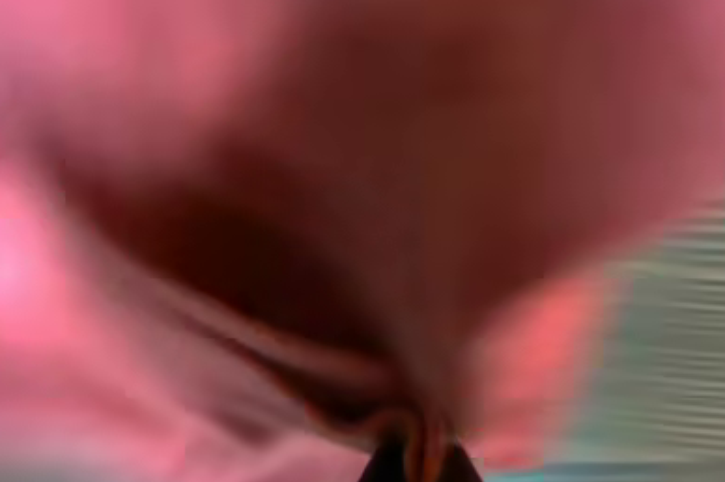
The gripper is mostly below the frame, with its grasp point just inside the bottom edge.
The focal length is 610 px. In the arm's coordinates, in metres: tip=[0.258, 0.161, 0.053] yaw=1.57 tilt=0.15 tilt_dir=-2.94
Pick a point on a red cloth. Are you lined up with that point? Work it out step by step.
Red cloth: pixel (256, 161)
Where the gripper would land: (426, 328)
Offset right in the image ≈ -0.040 m
Offset up in the image ≈ 0.041 m
Image right, in the arm's axes = (cos(yaw), sin(yaw)) = (cos(1.57), sin(1.57)) = (0.001, 1.000)
Image up, in the arm's axes = (-sin(yaw), cos(yaw)) = (-1.000, 0.001)
Move = offset right · image right + offset up · image up = -0.040 · (0.001, 1.000) + 0.041 · (-1.000, 0.001) = (-0.041, -0.040) m
Target = tip + move = (0.258, 0.161) + (-0.041, -0.040) = (0.217, 0.121) m
Distance to move = √((-0.041)² + (-0.040)²) = 0.057 m
Lined up (within 0.02 m)? 0.057 ≥ 0.02, so no
